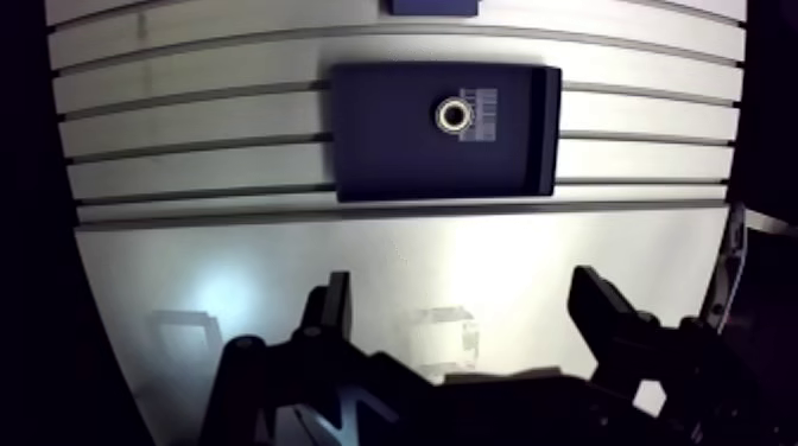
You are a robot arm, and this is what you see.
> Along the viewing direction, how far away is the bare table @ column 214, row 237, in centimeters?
~44.7 cm
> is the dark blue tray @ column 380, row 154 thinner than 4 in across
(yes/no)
no
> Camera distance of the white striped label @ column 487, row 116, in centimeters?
~41.6 cm
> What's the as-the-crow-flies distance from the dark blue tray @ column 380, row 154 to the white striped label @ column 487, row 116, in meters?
~0.108 m
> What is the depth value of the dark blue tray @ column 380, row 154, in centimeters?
~42.8 cm
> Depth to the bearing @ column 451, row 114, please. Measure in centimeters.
~41.1 cm
